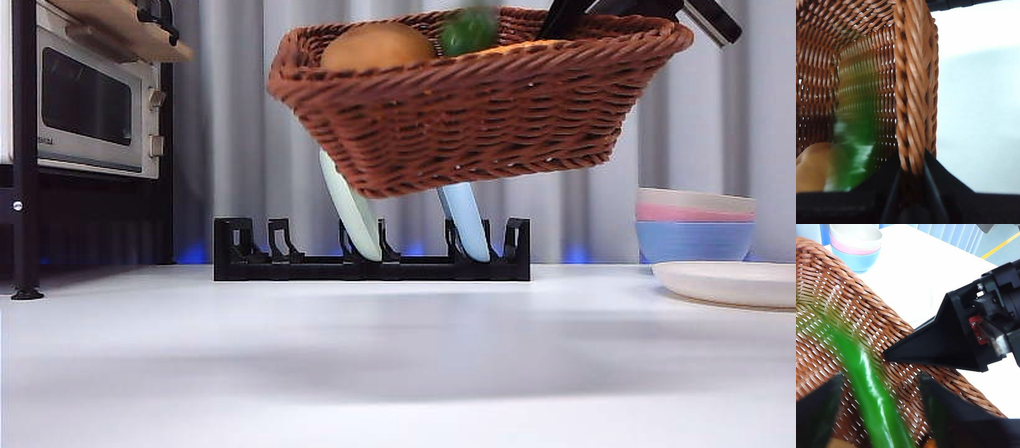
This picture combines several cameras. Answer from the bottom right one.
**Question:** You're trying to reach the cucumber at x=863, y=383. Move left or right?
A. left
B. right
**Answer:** A. left

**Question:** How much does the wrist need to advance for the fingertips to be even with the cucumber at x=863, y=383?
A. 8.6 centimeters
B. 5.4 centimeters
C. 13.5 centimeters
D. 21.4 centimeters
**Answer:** A. 8.6 centimeters

